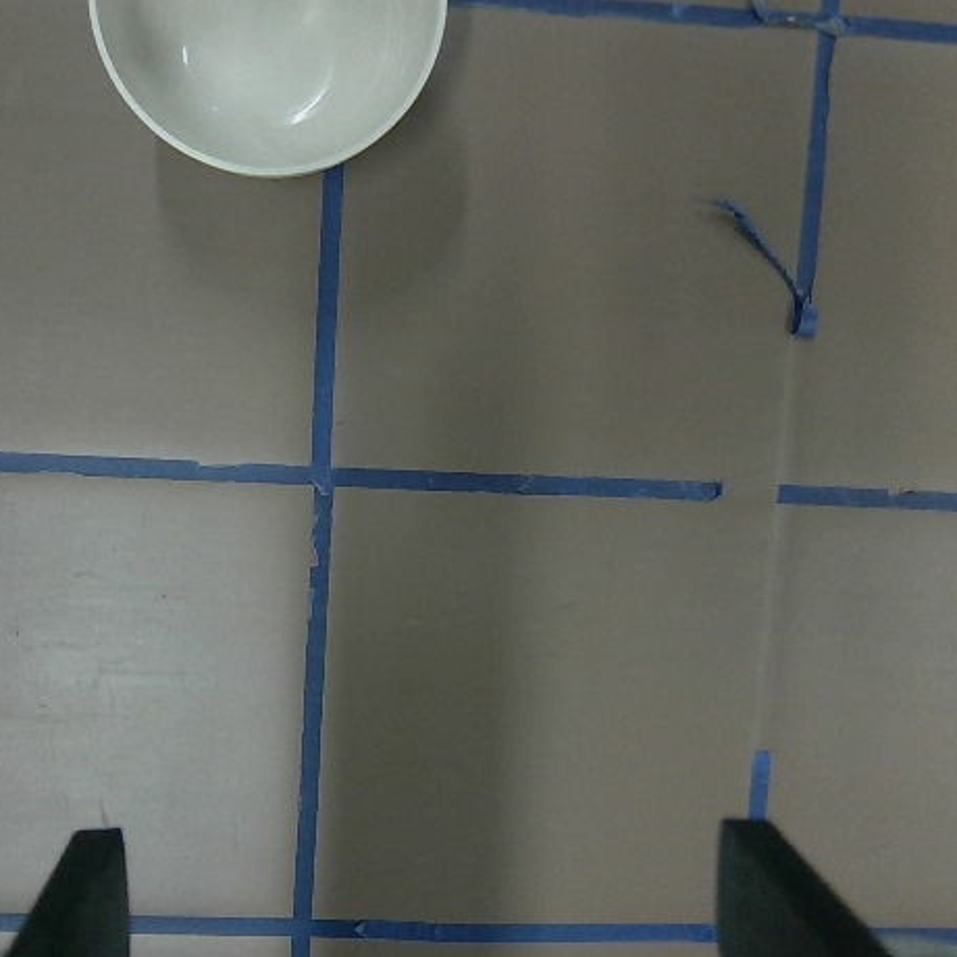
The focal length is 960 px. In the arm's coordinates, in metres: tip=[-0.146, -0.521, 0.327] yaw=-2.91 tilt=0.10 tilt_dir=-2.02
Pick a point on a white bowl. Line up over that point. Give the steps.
White bowl: pixel (269, 80)
Spot straight below the gripper: (331, 586)
Error right in the image: about -0.026 m
Error up in the image: about 0.248 m
Image right, in the arm's axes = (cos(yaw), sin(yaw)) = (cos(-2.91), sin(-2.91)) = (-0.973, -0.230)
Image up, in the arm's axes = (-sin(yaw), cos(yaw)) = (0.230, -0.973)
Move = error right * image right + error up * image up = -0.026 * (-0.973, -0.230) + 0.248 * (0.230, -0.973) = (0.082, -0.235) m
New position = tip + move = (-0.146, -0.521) + (0.082, -0.235) = (-0.064, -0.756) m
Distance to move = sqrt(0.082^2 + (-0.235)^2) = 0.249 m
Lined up before moving (within 0.02 m)? 0.249 >= 0.02, so no
